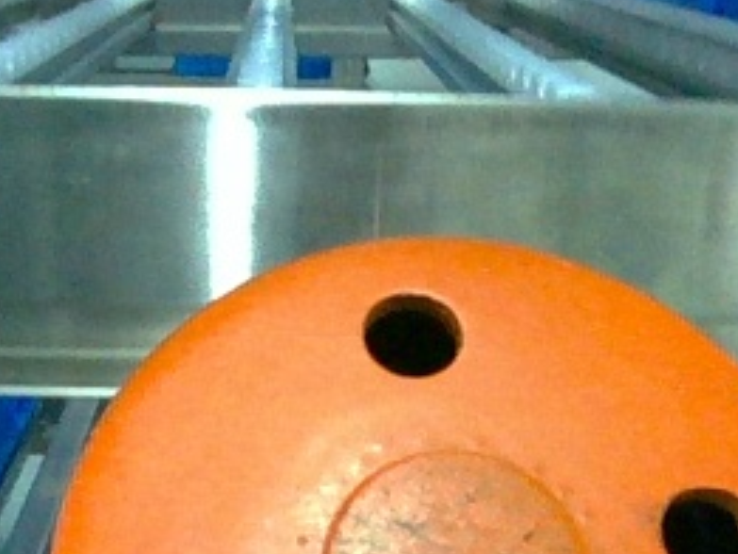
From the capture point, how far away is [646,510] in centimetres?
6.7

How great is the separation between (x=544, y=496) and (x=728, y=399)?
1.3 cm

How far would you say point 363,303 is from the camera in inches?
2.77

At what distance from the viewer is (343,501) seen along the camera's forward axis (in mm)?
65

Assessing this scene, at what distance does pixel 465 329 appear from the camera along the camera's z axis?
0.070 metres

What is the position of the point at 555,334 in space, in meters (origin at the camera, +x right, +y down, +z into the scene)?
(0.011, 0.004, 0.070)

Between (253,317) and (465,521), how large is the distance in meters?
0.018

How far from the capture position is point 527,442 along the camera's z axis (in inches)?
2.64

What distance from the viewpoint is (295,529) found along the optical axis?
65mm

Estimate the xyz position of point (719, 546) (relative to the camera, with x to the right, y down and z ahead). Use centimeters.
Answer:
(2.1, 1.7, 7.0)

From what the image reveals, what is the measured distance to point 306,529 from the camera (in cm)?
6.5

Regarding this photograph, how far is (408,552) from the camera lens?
64mm

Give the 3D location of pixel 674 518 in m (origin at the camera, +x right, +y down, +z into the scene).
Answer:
(0.018, 0.014, 0.069)

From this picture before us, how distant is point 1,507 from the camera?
1.155 meters

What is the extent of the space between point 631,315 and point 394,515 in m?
0.020
